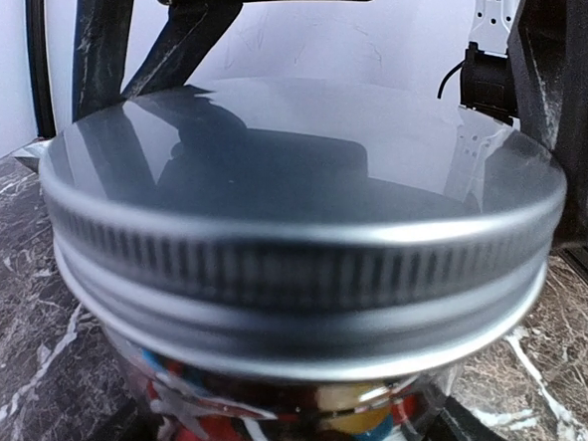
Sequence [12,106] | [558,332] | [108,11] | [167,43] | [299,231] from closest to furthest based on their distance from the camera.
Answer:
[299,231], [108,11], [167,43], [558,332], [12,106]

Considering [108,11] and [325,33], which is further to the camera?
[325,33]

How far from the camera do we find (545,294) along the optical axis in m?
0.178

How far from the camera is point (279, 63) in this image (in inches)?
21.62

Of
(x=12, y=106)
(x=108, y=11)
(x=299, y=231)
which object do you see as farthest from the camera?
(x=12, y=106)

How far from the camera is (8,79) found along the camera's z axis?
44.0 cm

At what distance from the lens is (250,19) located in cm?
51.3

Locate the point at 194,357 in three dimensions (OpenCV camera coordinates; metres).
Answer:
(-0.012, 0.017, 0.039)

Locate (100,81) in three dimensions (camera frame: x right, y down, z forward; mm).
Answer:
(-41, -30, 61)

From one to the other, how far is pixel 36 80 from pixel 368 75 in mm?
654

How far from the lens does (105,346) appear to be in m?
0.139

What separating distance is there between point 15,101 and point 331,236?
0.732 metres

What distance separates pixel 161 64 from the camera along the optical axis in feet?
0.267

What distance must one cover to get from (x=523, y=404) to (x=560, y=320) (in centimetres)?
7.6

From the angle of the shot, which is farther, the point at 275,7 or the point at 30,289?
the point at 275,7

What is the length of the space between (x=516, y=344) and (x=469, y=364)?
0.034m

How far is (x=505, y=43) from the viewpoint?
0.980 ft

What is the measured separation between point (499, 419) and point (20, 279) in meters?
0.278

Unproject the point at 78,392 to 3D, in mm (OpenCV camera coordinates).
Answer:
(-92, 74, 113)

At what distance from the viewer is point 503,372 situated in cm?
13.0

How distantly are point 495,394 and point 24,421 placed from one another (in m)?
0.203

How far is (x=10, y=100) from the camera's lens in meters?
0.458

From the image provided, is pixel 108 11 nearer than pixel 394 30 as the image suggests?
Yes
